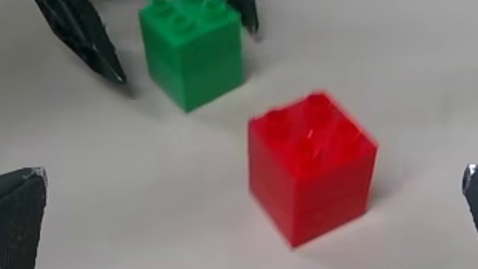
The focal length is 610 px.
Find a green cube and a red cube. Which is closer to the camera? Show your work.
Green cube: pixel (191, 28), depth ≈ 23.3 cm
Red cube: pixel (314, 159), depth ≈ 18.3 cm
Depths: 18.3 < 23.3
Answer: red cube
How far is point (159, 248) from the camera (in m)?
0.20
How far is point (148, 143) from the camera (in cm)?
24.1
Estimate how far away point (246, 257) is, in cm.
20.0
